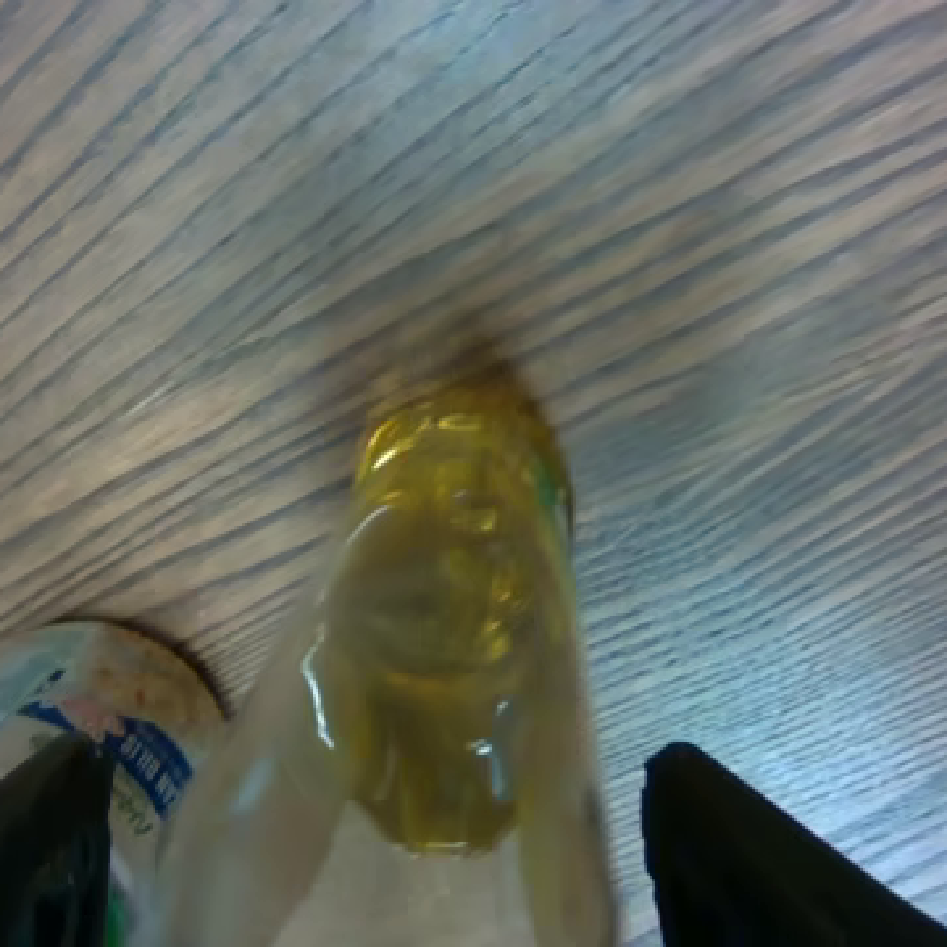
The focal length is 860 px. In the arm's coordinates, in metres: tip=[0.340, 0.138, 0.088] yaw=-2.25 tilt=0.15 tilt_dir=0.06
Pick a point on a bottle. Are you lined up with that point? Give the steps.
Bottle: pixel (403, 658)
Where the gripper would land: (443, 522)
Gap right in the image ≈ -0.007 m
Gap up in the image ≈ -0.028 m
Image right, in the arm's axes = (cos(yaw), sin(yaw)) = (cos(-2.25), sin(-2.25)) = (-0.628, -0.778)
Image up, in the arm's axes = (-sin(yaw), cos(yaw)) = (0.778, -0.628)
Move = gap right · image right + gap up · image up = -0.007 · (-0.628, -0.778) + (-0.028) · (0.778, -0.628) = (-0.017, 0.023) m
Target = tip + move = (0.340, 0.138) + (-0.017, 0.023) = (0.323, 0.161) m
Distance to move = √((-0.017)² + 0.023²) = 0.029 m
Lined up (within 0.02 m)? 0.029 ≥ 0.02, so no
